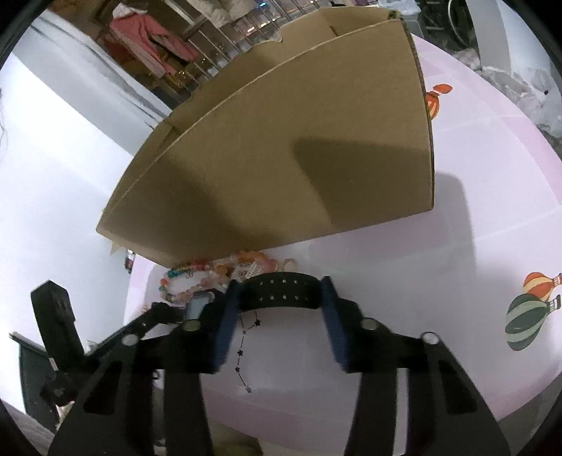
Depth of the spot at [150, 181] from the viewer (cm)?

approximately 10.8 cm

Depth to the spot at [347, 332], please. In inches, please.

approximately 2.9 in

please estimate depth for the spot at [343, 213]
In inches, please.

approximately 5.0 in

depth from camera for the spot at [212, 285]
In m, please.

approximately 0.196 m

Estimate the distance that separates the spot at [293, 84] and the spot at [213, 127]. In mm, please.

approximately 36 mm

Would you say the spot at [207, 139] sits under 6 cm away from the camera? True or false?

false

